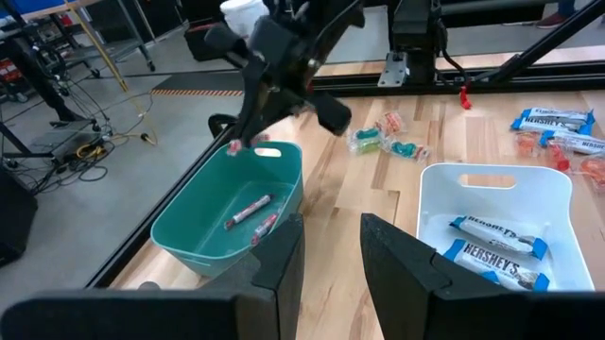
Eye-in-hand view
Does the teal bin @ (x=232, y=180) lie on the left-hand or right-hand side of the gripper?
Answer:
left
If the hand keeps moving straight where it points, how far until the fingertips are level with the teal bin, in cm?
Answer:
approx. 36.6 cm
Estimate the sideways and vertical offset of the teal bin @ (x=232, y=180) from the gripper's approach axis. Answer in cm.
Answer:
13.0 cm to the left and 12.7 cm down
